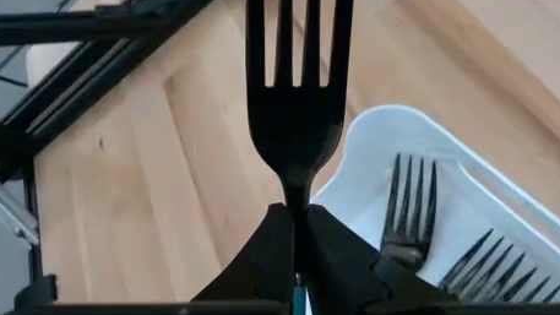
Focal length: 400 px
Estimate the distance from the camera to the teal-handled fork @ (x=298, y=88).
~99 mm.
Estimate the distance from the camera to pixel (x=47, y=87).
~442 mm.
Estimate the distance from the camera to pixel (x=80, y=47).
~429 mm.
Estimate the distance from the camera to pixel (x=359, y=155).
~202 mm.
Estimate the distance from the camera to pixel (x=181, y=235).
~310 mm.
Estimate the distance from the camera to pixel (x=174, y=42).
~387 mm.
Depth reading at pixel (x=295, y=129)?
~100 mm.
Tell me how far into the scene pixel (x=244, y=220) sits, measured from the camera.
~287 mm.
